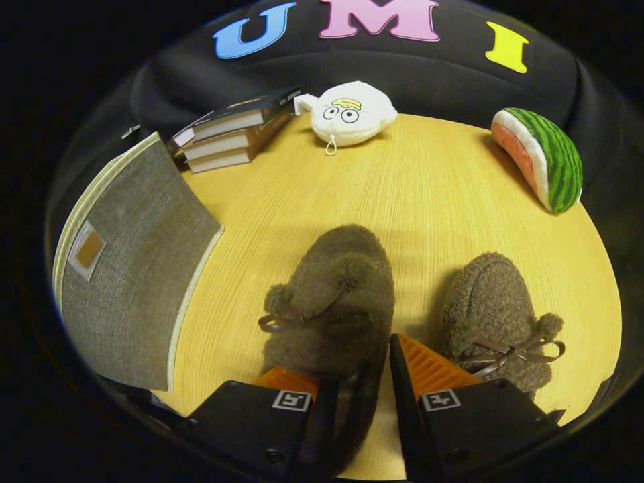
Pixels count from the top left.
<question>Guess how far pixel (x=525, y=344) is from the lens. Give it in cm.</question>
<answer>7.2</answer>
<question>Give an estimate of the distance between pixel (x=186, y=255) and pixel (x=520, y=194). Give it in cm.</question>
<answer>49.1</answer>
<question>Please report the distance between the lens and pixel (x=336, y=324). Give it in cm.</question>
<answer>11.7</answer>
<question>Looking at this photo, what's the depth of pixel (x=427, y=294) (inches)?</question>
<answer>7.1</answer>
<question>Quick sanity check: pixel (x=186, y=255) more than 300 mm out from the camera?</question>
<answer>Nope</answer>
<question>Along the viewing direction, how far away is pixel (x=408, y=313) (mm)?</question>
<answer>173</answer>
